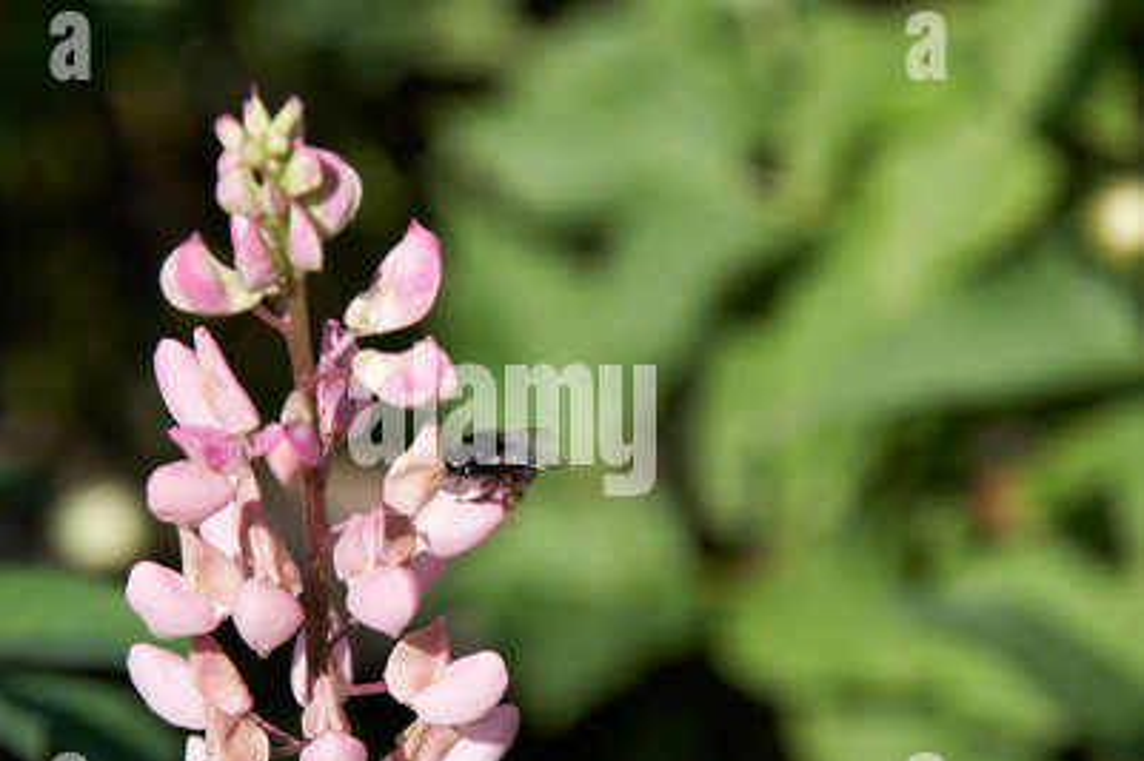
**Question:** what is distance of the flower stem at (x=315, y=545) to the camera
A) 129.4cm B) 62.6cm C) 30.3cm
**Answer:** C

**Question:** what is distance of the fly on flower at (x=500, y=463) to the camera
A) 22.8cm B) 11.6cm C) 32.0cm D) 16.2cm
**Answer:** C

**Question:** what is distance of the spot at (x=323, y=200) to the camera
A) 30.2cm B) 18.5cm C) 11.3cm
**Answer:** A

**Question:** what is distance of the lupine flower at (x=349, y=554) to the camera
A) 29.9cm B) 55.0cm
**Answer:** A

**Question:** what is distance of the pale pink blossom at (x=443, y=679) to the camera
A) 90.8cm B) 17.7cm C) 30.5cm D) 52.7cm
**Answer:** C

